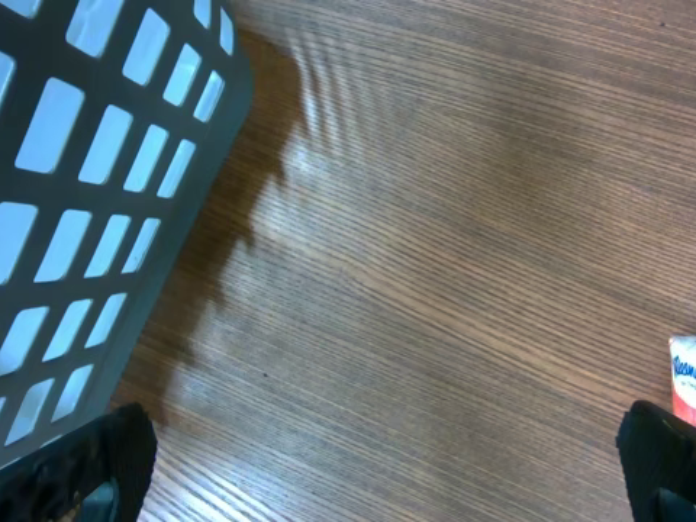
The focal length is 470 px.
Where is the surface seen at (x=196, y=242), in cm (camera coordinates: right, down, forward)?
(-8.1, -1.0, 26.4)

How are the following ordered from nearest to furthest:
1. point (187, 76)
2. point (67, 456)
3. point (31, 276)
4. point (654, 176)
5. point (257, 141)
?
point (67, 456), point (31, 276), point (187, 76), point (654, 176), point (257, 141)

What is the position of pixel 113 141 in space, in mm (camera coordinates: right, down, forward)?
(-78, -40, 164)

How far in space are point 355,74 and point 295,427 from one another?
185 millimetres

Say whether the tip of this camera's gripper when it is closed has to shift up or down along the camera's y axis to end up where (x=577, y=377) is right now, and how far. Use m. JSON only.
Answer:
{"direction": "down", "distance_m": 0.021}

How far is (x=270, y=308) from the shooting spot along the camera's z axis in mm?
252

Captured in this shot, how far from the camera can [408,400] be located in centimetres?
23.2

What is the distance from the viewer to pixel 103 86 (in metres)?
0.15

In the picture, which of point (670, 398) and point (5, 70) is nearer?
point (5, 70)

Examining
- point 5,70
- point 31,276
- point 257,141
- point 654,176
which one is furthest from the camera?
point 257,141

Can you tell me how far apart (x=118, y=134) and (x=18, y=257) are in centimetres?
4.9

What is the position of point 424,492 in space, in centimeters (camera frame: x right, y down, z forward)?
(3.8, 11.4, 22.9)

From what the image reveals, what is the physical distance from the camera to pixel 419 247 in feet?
0.77

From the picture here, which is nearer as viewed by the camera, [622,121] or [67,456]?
[67,456]

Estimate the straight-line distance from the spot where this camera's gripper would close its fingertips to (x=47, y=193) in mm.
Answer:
122

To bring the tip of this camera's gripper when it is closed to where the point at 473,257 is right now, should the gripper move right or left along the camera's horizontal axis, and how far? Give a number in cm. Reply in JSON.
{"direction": "right", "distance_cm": 5.4}

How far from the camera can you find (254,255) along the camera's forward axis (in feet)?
0.84

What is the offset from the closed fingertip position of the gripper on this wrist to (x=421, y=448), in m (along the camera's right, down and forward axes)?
(0.029, 0.059, 0.135)

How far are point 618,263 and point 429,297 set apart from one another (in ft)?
0.30

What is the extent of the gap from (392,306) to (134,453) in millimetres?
157

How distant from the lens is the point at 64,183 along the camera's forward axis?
0.15 metres

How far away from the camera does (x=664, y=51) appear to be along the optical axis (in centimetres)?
20.7

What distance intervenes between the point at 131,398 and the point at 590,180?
26.7 cm

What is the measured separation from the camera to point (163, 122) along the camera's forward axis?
0.604ft

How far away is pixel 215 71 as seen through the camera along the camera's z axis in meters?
0.20

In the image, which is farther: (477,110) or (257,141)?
(257,141)

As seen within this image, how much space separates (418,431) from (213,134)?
0.17 meters
